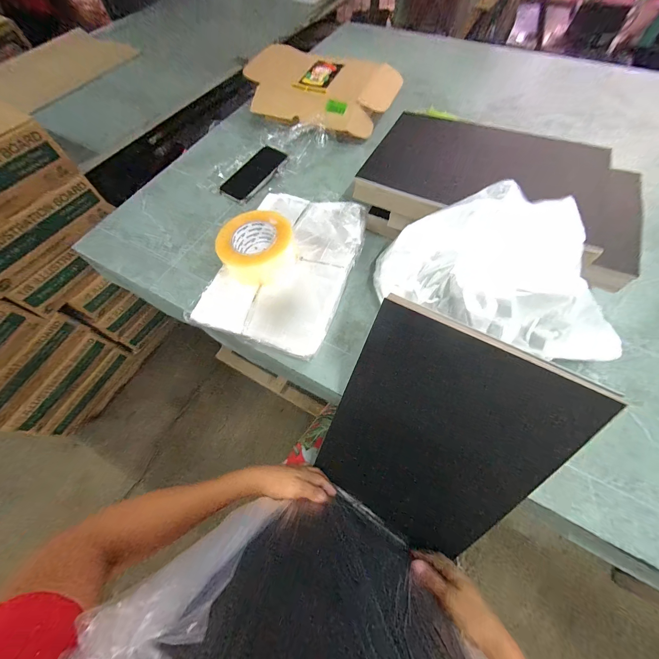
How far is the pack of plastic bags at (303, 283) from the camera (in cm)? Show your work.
Opposite edges: (353, 202), (291, 356)
Actual size across the view ~ 30.3 cm
Size in pixels = sqrt((353 - 291)**2 + (356 - 202)**2) = 166 px
Focal length ~ 280 px
Distance = focal length * actual size / size in pixels = 280 * 30.3 / 166 = 51.1 cm
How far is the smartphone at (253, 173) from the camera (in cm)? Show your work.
Opposite edges: (230, 197), (280, 150)
Actual size across the view ~ 15.6 cm
Size in pixels = sqrt((280 - 230)**2 + (197 - 150)**2) = 69 px
Distance = focal length * actual size / size in pixels = 280 * 15.6 / 69 = 63.3 cm
